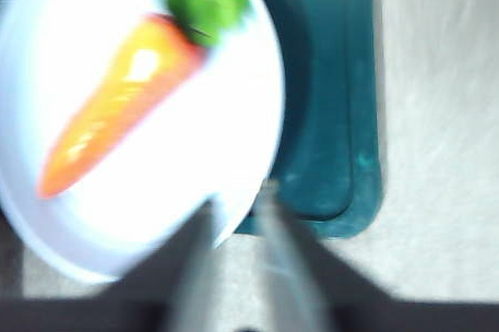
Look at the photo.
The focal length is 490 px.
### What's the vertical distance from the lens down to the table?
23.8 cm

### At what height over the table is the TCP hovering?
12.7 cm

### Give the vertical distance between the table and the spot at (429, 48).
0.0 cm

